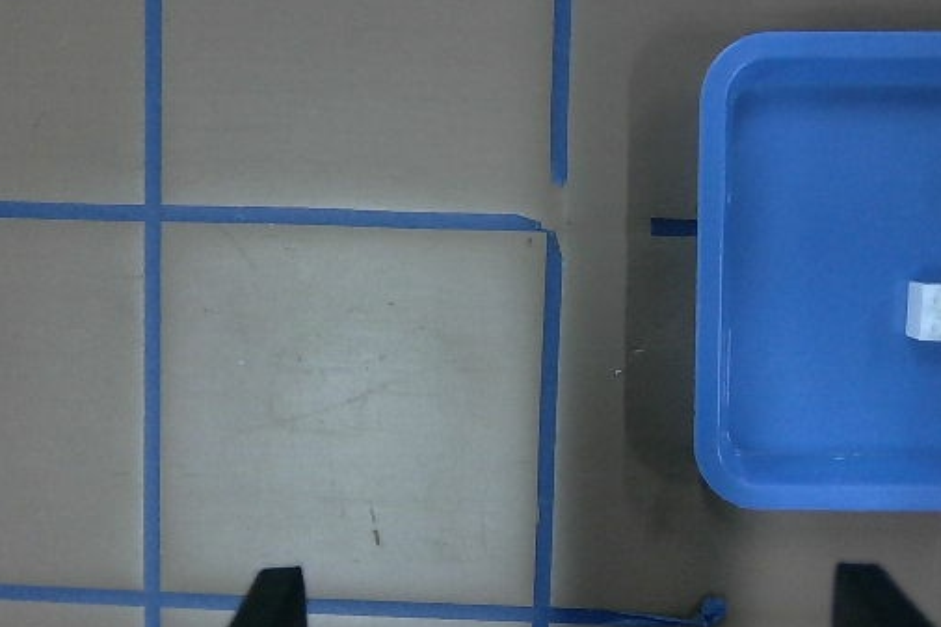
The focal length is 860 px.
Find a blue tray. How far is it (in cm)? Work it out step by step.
Pixel: (876, 160)
Opposite edges: (896, 34), (896, 508)
Size in the image = 508 - 34 = 474 px
Physical size ≈ 26.2 cm
Distance from the camera = focal length * physical size / size in the image = 860 * 26.2 / 474 = 47.5 cm
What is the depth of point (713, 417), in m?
0.48
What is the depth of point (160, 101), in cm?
51.1
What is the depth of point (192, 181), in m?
0.51
